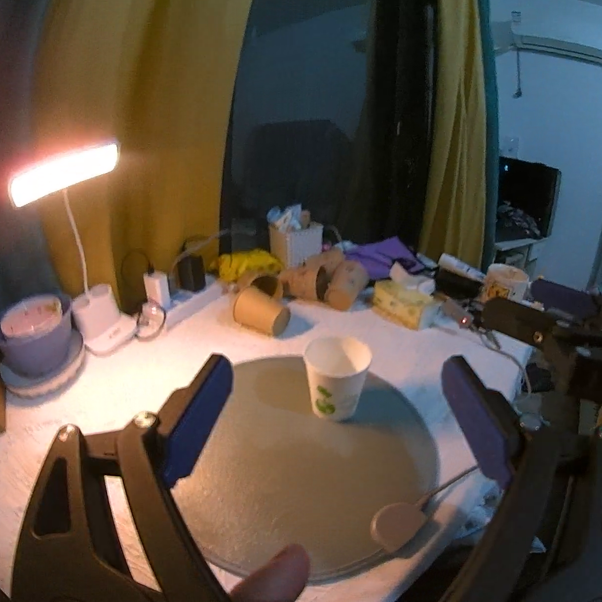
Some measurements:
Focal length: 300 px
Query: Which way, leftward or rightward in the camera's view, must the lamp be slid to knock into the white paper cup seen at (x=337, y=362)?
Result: rightward
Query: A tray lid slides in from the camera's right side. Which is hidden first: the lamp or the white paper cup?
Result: the white paper cup
